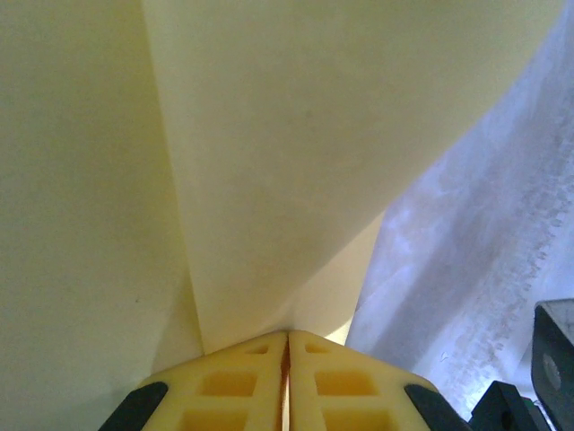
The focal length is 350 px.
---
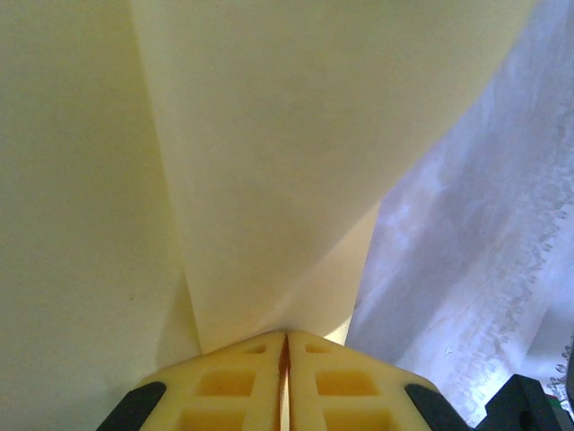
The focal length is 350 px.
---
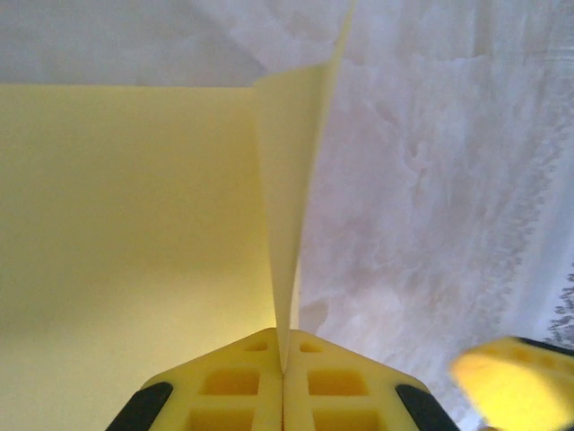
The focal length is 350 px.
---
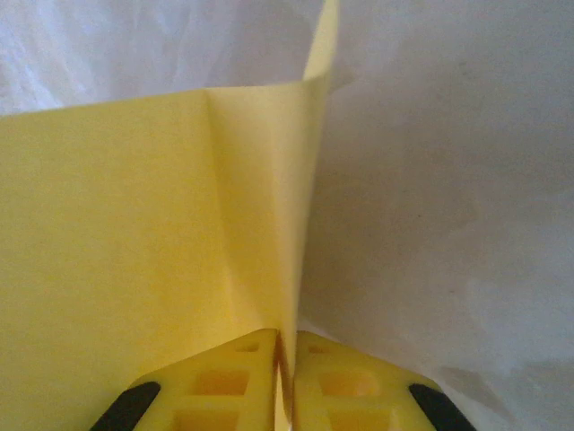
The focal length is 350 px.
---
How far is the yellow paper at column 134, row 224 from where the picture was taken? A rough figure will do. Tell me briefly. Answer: I'd estimate 10 cm.
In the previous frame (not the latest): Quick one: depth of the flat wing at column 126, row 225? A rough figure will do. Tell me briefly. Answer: About 9 cm.
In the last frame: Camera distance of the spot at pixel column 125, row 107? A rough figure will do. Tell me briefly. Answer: 9 cm, roughly.
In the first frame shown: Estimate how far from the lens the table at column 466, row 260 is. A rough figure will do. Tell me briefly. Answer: About 18 cm.
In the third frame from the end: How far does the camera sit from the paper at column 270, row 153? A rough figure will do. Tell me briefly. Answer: It's roughly 7 cm from the lens.
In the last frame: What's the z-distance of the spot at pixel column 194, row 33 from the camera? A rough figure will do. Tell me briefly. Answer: Approximately 9 cm.
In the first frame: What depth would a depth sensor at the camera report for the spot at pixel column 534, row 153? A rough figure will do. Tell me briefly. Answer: Somewhere near 20 cm.
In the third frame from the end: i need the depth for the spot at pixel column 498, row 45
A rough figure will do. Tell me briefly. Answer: 12 cm or so.
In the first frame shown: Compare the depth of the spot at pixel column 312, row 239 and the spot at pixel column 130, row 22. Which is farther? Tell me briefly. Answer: The spot at pixel column 312, row 239 lies farther out.
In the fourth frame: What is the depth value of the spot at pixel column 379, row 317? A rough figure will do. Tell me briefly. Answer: Its depth is about 9 cm.
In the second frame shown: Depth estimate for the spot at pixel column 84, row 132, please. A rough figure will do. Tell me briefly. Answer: About 5 cm.
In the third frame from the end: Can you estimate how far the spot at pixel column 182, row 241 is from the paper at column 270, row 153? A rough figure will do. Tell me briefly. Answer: Around 2 cm, point to point.
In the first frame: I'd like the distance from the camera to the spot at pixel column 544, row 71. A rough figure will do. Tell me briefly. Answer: Around 16 cm.
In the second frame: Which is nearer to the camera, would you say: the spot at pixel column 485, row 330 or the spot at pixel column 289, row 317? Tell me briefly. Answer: The spot at pixel column 289, row 317 is nearer the lens.
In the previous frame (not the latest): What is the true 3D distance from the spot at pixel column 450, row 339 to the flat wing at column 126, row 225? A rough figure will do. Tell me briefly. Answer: Best guess: 33 cm.
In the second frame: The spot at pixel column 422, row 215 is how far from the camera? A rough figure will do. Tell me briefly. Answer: About 13 cm.
